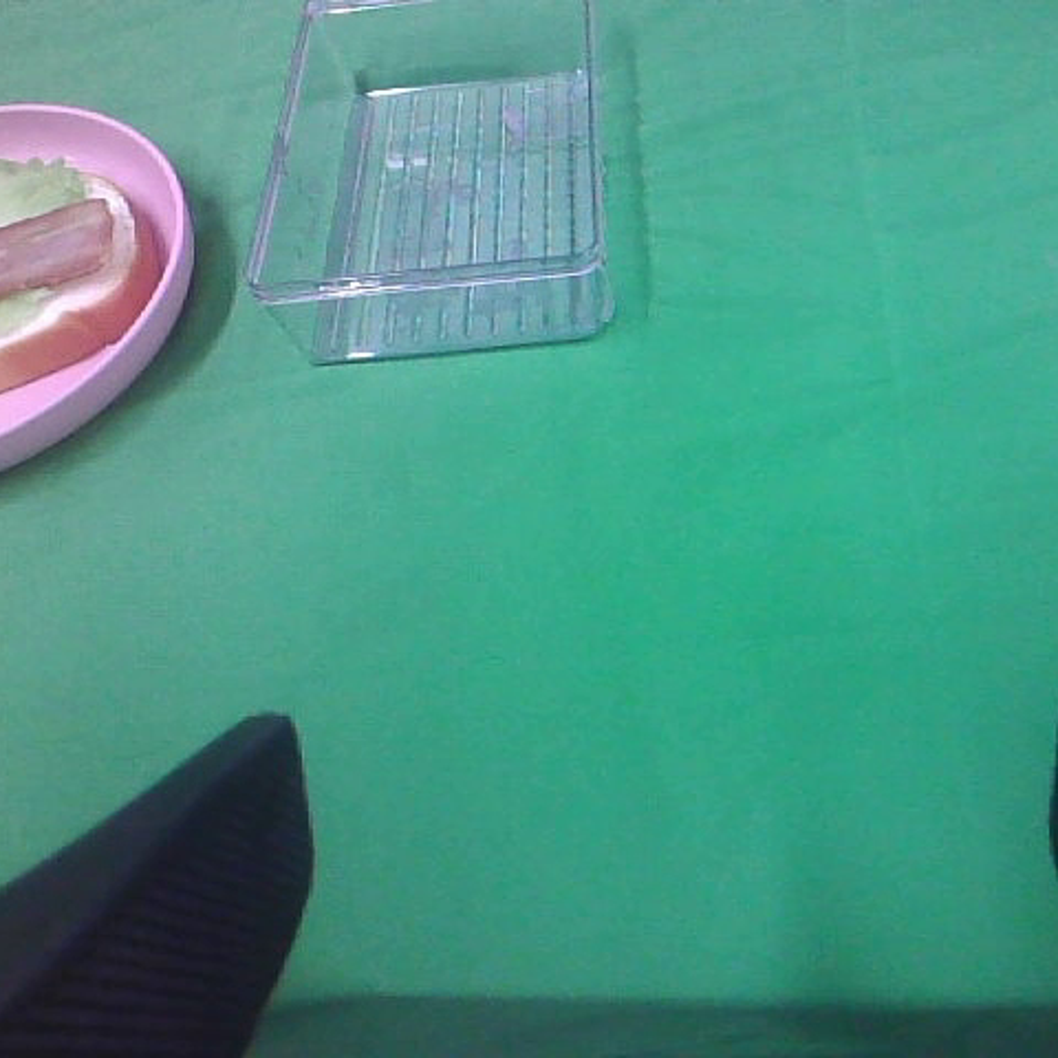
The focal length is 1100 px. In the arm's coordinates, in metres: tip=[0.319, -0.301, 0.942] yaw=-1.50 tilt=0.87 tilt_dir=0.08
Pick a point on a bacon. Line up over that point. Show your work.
Bacon: pixel (51, 247)
Going straight down, the gripper lands at: (658, 972)
Offset right in the picture ~ -0.240 m
Offset up in the picture ~ 0.272 m
Picture right, in the arm's axes = (cos(yaw), sin(yaw)) = (cos(-1.50), sin(-1.50)) = (0.071, -0.997)
Picture up, in the arm's axes = (-sin(yaw), cos(yaw)) = (0.997, 0.071)
Move = offset right * picture right + offset up * picture up = -0.240 * (0.071, -0.997) + 0.272 * (0.997, 0.071) = (0.254, 0.259) m
Goal = tip + move = (0.319, -0.301) + (0.254, 0.259) = (0.573, -0.042) m
Distance to move = sqrt(0.254**2 + 0.259**2) = 0.363 m
Lined up to begin with (within 0.02 m)? 0.363 >= 0.02, so no
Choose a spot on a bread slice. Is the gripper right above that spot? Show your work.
Bread slice: pixel (84, 314)
Going straight down, the gripper lands at: (658, 972)
Offset right in the picture ~ -0.223 m
Offset up in the picture ~ 0.243 m
Picture right, in the arm's axes = (cos(yaw), sin(yaw)) = (cos(-1.50), sin(-1.50)) = (0.071, -0.997)
Picture up, in the arm's axes = (-sin(yaw), cos(yaw)) = (0.997, 0.071)
Move = offset right * picture right + offset up * picture up = -0.223 * (0.071, -0.997) + 0.243 * (0.997, 0.071) = (0.226, 0.240) m
Goal = tip + move = (0.319, -0.301) + (0.226, 0.240) = (0.545, -0.061) m
Distance to move = sqrt(0.226**2 + 0.240**2) = 0.330 m
Lined up (within 0.02 m)? 0.330 >= 0.02, so no
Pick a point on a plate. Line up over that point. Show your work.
Plate: pixel (31, 417)
Going straight down, the gripper lands at: (658, 972)
Offset right in the picture ~ -0.223 m
Offset up in the picture ~ 0.187 m
Picture right, in the arm's axes = (cos(yaw), sin(yaw)) = (cos(-1.50), sin(-1.50)) = (0.071, -0.997)
Picture up, in the arm's axes = (-sin(yaw), cos(yaw)) = (0.997, 0.071)
Move = offset right * picture right + offset up * picture up = -0.223 * (0.071, -0.997) + 0.187 * (0.997, 0.071) = (0.171, 0.236) m
Goal = tip + move = (0.319, -0.301) + (0.171, 0.236) = (0.490, -0.065) m
Distance to move = sqrt(0.171**2 + 0.236**2) = 0.291 m
Lined up to begin with (within 0.02 m)? 0.291 >= 0.02, so no
